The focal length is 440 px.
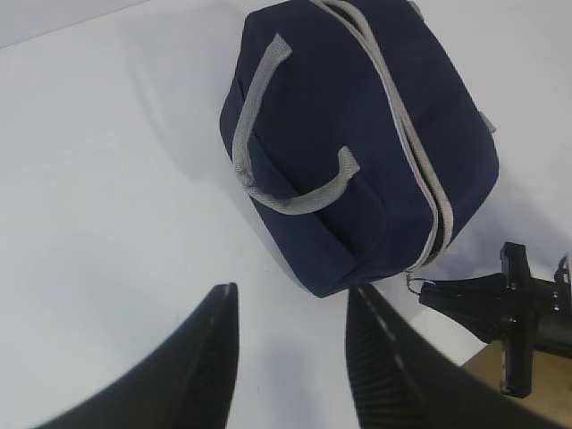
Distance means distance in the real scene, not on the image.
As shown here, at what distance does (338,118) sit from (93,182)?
0.996ft

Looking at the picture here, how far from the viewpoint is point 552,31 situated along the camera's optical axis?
69.5 centimetres

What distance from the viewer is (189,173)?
513mm

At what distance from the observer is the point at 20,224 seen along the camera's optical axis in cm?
46.3

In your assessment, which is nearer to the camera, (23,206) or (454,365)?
(454,365)

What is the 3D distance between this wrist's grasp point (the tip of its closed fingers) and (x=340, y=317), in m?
0.381

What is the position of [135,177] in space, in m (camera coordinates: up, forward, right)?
(0.026, 0.501, -0.171)

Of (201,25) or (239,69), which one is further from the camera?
(201,25)

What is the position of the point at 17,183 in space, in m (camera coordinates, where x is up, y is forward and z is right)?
(0.017, 0.477, -0.289)

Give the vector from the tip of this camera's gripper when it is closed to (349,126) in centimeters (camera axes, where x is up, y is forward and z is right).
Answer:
(9.0, 20.5, 4.4)

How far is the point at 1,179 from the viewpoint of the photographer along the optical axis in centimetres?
47.6

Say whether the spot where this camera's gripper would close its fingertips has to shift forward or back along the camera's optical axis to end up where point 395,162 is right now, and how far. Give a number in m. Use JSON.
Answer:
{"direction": "forward", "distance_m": 0.215}

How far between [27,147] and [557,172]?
66.3 cm

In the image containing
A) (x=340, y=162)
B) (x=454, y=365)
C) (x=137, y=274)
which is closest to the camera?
(x=454, y=365)

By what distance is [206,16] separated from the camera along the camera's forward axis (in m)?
0.595

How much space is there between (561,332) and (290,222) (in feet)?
0.779

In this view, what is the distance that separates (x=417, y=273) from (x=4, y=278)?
44.2 centimetres

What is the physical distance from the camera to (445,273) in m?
0.523

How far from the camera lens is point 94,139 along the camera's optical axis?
1.668ft

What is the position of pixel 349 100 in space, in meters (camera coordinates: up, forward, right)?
(0.074, 0.328, 0.048)

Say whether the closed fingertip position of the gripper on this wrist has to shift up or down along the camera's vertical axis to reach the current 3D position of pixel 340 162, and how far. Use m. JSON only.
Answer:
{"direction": "up", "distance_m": 0.063}

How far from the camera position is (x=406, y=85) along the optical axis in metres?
0.368

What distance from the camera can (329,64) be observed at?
13.08 inches

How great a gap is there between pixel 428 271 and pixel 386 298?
0.206 feet

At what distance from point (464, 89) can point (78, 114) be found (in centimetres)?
41.7

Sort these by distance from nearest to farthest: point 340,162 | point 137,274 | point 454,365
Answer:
point 454,365, point 340,162, point 137,274
